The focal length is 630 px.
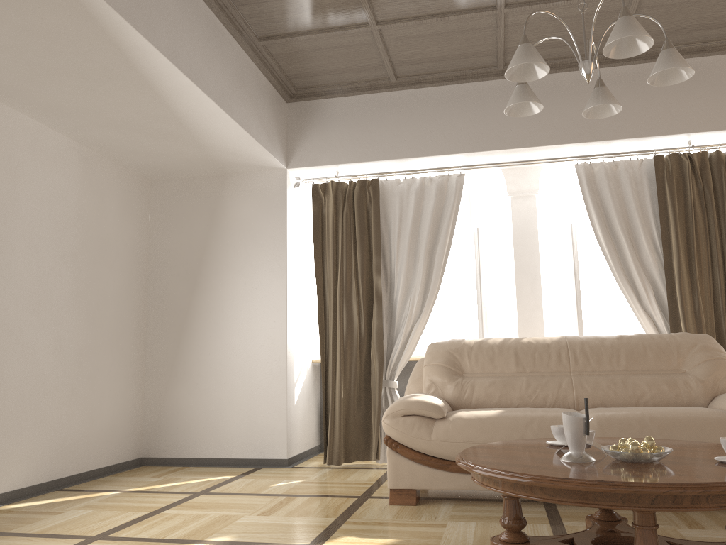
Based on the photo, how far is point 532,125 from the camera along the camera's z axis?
4.65 metres

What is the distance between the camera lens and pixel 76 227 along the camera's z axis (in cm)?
431

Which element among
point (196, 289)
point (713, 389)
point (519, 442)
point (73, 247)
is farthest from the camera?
point (196, 289)

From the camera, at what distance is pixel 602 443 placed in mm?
2607

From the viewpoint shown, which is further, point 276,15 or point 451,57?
point 451,57

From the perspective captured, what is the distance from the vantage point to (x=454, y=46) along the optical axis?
171 inches

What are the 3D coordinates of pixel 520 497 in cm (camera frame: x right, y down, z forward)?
(49, 70, 197)

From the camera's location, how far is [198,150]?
4.55 m

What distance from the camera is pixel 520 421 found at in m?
3.25

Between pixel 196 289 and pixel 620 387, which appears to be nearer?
pixel 620 387

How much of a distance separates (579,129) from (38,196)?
12.2ft

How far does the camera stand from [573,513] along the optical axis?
3063 millimetres

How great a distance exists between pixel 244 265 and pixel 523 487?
11.2 ft

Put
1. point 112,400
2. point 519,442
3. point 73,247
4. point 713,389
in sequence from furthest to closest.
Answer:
1. point 112,400
2. point 73,247
3. point 713,389
4. point 519,442

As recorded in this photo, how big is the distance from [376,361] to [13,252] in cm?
253

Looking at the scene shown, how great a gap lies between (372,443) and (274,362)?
3.18 feet

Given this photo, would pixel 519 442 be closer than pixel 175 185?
Yes

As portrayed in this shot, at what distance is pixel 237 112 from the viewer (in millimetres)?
4093

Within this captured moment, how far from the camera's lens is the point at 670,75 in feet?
8.18

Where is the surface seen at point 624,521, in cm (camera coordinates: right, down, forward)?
(106, 101, 256)

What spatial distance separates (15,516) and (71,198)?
6.70 ft

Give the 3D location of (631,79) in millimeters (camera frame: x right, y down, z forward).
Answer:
(1941, -1392, 4548)

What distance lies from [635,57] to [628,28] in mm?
2662
